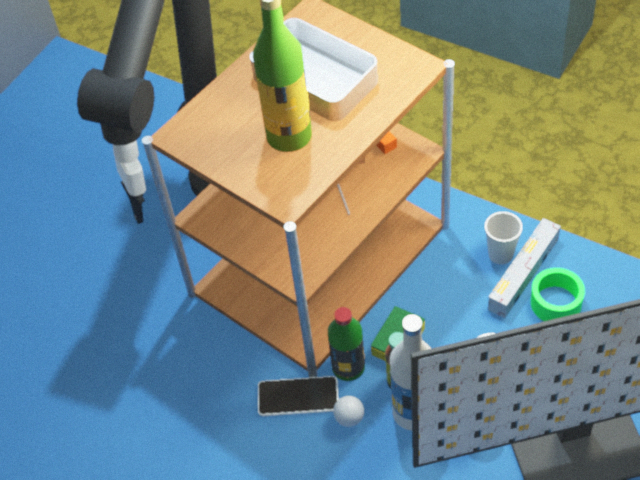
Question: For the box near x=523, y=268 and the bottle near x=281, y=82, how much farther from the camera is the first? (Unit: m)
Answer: Roughly 0.46 m farther from the camera.

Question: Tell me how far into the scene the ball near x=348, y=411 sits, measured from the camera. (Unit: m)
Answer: 2.02 m, roughly.

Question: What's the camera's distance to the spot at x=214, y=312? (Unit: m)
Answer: The spot at x=214, y=312 sits about 2.23 m away.

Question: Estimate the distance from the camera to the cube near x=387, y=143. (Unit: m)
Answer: Maybe 2.10 m.

